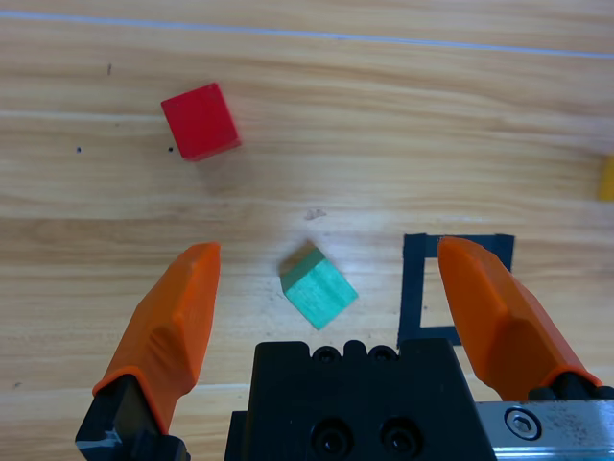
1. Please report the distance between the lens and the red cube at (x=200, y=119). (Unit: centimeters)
About 24.8 centimeters
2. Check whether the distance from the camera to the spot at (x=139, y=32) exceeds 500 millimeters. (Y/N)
N
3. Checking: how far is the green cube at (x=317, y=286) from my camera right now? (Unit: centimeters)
About 27.4 centimeters
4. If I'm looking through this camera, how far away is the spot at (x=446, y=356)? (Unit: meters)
About 0.076 meters
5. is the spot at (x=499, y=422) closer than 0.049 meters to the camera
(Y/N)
N
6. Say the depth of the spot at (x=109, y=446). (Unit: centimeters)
About 7.0 centimeters
